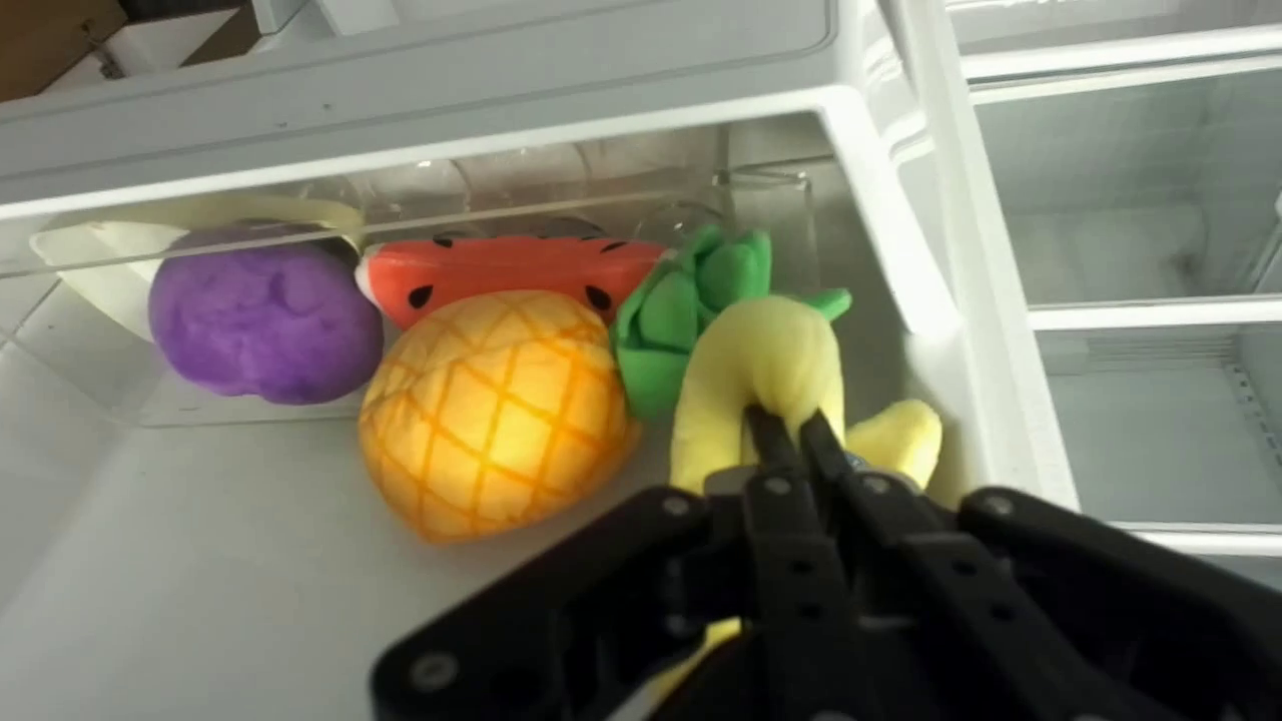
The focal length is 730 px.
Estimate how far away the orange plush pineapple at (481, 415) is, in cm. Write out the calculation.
Real size ~ 8.7 cm
Endpoints: (364, 453), (615, 373)
Apparent size = sqrt((615 - 364)**2 + (453 - 373)**2) = 263 px
Depth = focal length * real size / apparent size = 730 * 8.7 / 263 = 24.1 cm
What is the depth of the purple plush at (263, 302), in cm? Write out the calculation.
Real size ~ 6.1 cm
Endpoints: (258, 248), (273, 402)
Apparent size = sqrt((273 - 258)**2 + (402 - 248)**2) = 155 px
Depth = focal length * real size / apparent size = 730 * 6.1 / 155 = 28.7 cm
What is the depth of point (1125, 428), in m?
1.08
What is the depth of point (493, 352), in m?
0.23
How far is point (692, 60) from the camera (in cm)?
20.5
